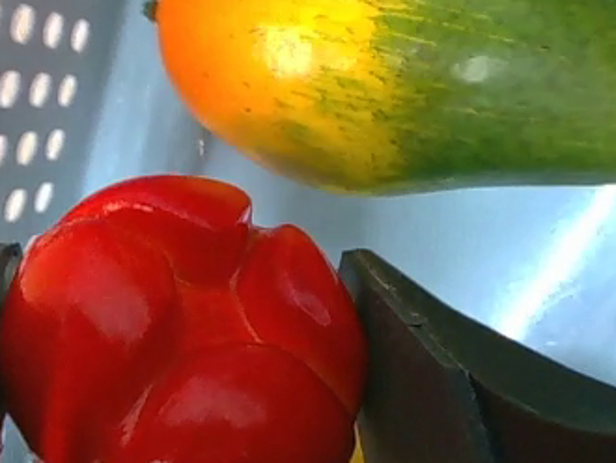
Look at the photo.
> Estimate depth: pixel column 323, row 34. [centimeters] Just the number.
14.7
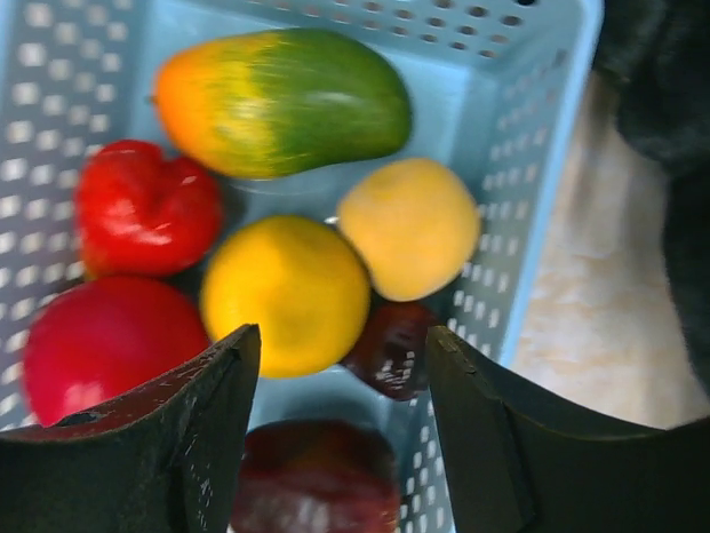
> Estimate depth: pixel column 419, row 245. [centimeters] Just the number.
18.8
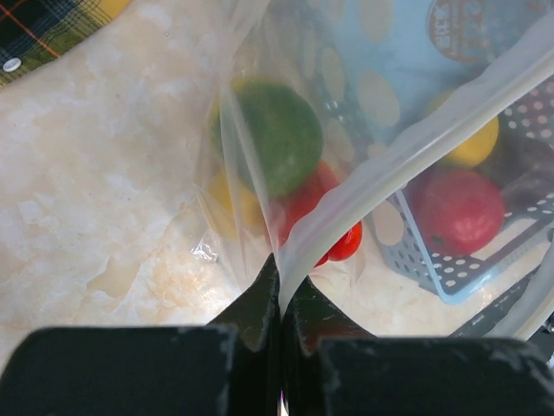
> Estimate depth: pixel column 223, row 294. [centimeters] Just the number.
32.9
